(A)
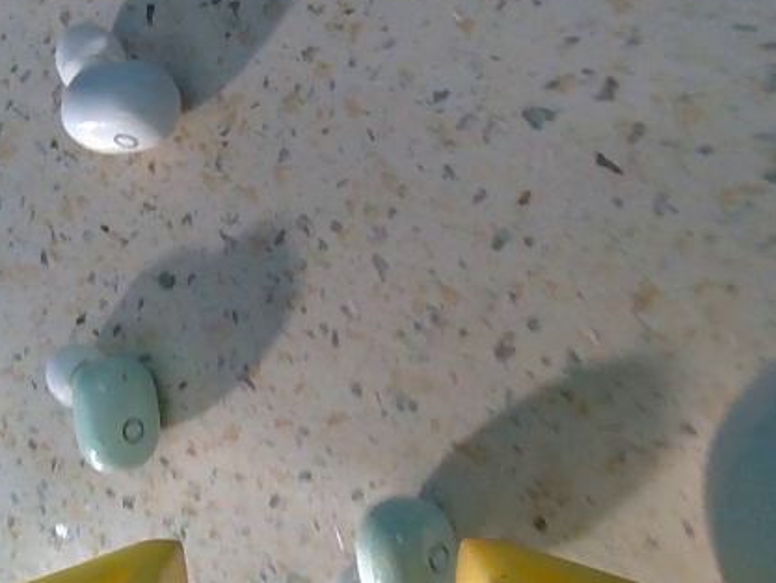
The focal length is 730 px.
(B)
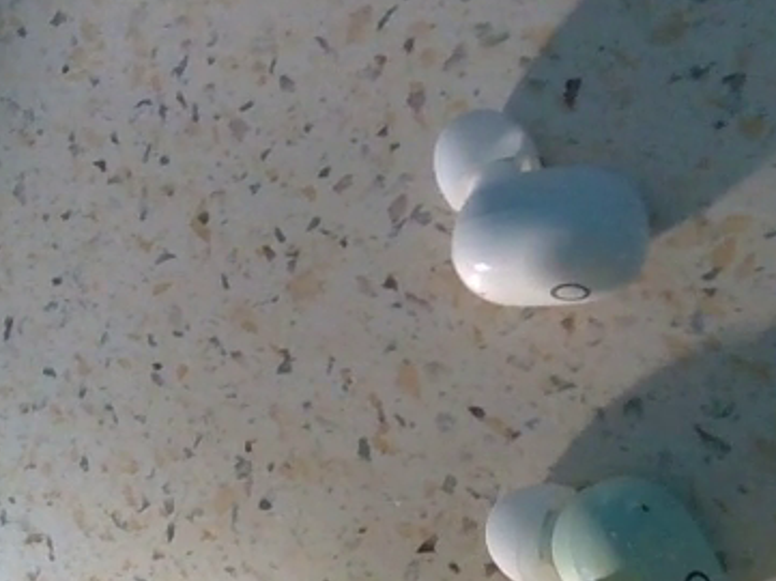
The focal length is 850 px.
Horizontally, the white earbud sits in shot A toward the left.
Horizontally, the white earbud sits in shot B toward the right.
